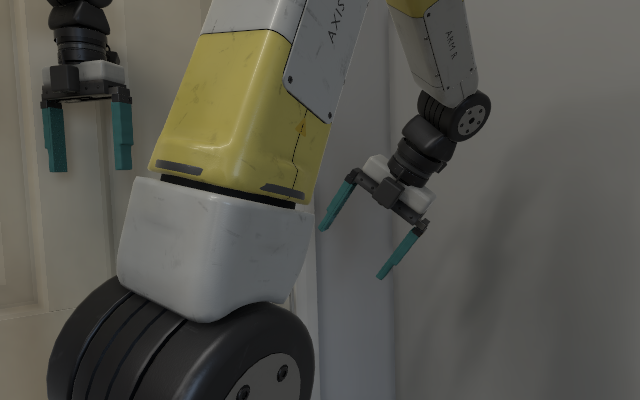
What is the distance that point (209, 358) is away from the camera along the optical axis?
201mm

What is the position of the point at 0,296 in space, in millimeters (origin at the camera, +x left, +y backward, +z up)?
(507, -676, -153)

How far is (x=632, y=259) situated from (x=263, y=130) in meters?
0.594

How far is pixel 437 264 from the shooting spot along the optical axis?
913mm

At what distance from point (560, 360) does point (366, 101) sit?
635 mm

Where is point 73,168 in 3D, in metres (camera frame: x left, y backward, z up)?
(0.410, -0.709, 0.052)

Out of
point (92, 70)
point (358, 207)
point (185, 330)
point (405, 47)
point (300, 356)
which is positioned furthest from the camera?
point (358, 207)

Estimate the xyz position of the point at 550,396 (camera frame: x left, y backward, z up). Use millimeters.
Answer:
(-381, -704, -325)

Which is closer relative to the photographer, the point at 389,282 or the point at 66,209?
the point at 66,209

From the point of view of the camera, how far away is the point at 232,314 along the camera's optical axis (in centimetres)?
22.5

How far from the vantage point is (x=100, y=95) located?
2.013ft

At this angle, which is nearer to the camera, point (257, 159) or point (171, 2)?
point (257, 159)

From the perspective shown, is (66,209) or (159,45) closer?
(66,209)

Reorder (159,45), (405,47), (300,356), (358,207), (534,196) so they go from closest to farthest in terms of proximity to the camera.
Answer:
1. (300,356)
2. (405,47)
3. (534,196)
4. (159,45)
5. (358,207)

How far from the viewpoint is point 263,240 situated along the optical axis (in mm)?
232

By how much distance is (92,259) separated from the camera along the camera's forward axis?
0.729m

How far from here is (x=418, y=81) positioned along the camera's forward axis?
1.768 feet

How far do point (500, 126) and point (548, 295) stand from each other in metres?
0.297

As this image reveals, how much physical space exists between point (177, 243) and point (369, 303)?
84.9 cm

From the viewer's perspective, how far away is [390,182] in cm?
59.8

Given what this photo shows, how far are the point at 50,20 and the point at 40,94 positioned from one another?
13.1 cm

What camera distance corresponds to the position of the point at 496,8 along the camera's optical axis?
2.449 feet

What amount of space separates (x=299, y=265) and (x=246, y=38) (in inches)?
5.42
